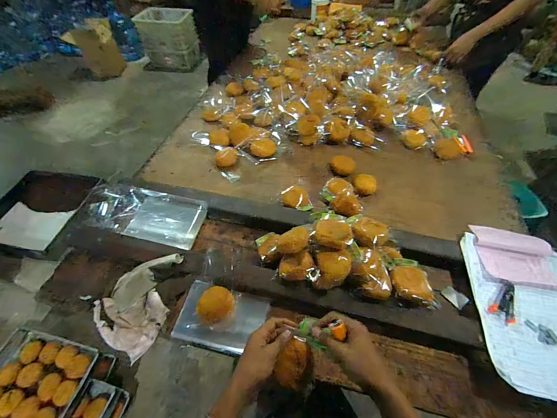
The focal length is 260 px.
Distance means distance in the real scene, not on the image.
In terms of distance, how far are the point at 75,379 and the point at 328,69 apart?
1.637m

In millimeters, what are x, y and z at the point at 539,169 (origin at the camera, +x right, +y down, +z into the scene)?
(1919, -291, 1879)

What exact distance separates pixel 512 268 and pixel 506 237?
0.081 metres

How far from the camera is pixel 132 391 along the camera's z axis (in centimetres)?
106.4

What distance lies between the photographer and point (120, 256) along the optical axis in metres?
0.703

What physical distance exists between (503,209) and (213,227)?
2.800 feet

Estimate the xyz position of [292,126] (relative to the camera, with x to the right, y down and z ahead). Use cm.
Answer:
(5.2, -31.1, 96.2)

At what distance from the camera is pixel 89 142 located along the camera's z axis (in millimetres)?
1653

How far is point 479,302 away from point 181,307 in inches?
25.78

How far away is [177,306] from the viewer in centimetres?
56.6

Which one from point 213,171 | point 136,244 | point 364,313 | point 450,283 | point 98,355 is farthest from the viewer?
point 98,355

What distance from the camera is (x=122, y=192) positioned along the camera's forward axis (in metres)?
0.677

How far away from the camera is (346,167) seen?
859 millimetres

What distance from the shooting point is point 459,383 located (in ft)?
1.643

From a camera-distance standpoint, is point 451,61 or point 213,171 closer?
point 213,171

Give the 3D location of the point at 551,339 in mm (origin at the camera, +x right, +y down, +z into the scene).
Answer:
(547, 262, 512)

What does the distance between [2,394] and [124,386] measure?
395 millimetres

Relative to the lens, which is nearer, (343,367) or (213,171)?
(343,367)

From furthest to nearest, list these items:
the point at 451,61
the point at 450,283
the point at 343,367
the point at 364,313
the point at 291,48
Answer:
the point at 291,48, the point at 451,61, the point at 450,283, the point at 364,313, the point at 343,367

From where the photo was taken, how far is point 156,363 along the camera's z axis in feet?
3.714

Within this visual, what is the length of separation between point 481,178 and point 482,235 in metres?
0.316

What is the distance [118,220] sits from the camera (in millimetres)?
671

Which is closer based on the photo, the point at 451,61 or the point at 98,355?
the point at 98,355
